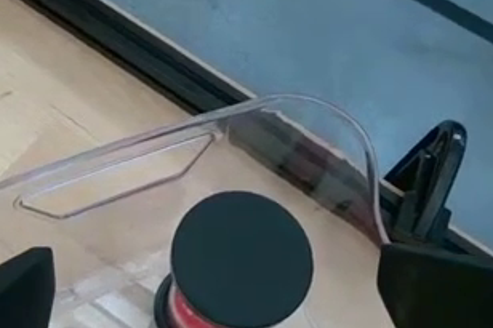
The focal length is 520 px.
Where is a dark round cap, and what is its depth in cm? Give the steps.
Pixel: (242, 264)
Endpoints: (172, 261), (312, 261)
Apparent size = 312 - 172 = 140 px
True size ≈ 4.6 cm
Depth = focal length · true size / apparent size = 520 · 4.6 / 140 = 17.1 cm
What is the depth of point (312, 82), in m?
1.380
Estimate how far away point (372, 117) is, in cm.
134.9
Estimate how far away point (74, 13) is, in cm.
31.5
